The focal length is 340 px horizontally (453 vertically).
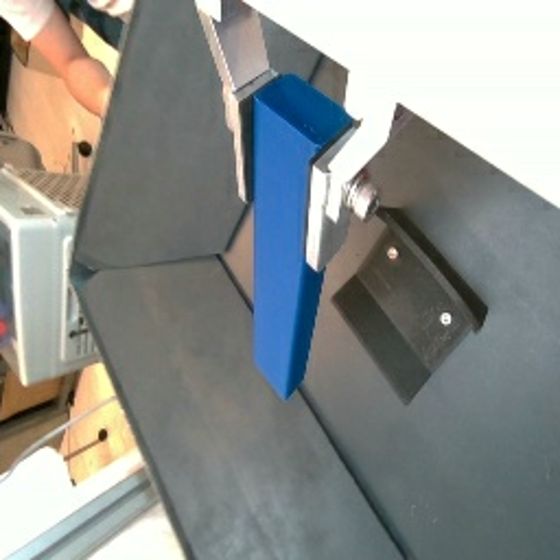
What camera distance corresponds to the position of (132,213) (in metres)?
0.51

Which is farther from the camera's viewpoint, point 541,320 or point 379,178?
point 379,178

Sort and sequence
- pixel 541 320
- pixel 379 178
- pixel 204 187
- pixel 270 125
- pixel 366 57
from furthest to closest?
1. pixel 204 187
2. pixel 379 178
3. pixel 541 320
4. pixel 270 125
5. pixel 366 57

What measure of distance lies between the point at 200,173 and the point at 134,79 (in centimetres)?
11.9

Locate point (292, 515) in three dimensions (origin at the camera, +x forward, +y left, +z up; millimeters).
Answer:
(425, -23, -221)

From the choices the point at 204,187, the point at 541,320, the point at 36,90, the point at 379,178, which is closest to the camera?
the point at 541,320

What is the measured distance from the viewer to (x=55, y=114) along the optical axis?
7.870 feet

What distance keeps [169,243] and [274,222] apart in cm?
42.4

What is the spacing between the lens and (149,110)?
44.4cm

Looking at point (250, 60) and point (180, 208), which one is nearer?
point (250, 60)

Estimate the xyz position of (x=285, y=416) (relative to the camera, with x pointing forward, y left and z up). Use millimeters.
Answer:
(463, -16, -139)

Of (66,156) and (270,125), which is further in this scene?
(66,156)

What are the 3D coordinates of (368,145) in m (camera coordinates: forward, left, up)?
(0.096, -0.027, 0.028)

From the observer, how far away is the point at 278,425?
18.10 inches

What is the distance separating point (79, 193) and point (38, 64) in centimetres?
163.8

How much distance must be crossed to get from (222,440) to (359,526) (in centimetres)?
19.1

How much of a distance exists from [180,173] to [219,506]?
0.34 m

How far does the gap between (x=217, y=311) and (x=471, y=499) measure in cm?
36.4

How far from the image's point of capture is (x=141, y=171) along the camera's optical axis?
0.48 m

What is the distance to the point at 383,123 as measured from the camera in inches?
3.55

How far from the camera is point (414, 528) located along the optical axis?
40.4cm

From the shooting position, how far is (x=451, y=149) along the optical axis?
1.144ft

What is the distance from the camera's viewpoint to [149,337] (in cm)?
50.9
